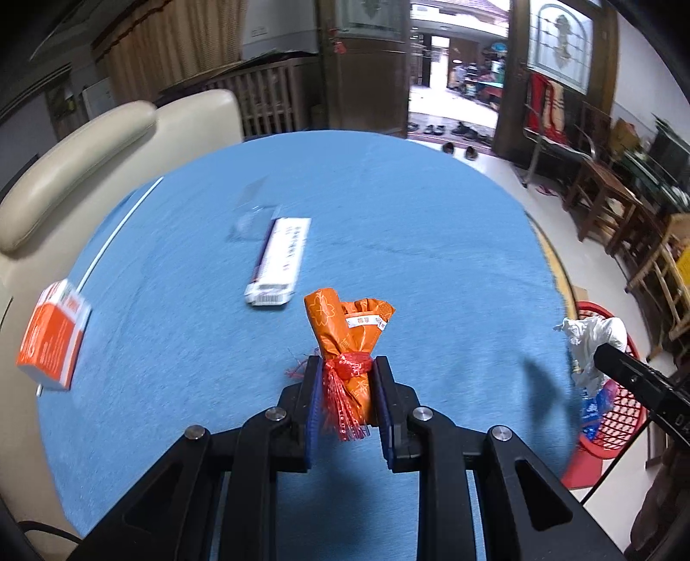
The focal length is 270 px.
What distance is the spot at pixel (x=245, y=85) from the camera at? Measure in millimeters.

1462 mm

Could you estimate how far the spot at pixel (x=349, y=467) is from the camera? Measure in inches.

6.2 in

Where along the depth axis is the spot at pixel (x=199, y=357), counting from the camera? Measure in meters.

0.217 m

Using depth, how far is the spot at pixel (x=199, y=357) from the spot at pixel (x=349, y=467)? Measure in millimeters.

163 mm

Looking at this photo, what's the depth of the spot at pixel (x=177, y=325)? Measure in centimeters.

23.9 cm

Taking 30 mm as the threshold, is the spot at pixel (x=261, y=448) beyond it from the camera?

yes

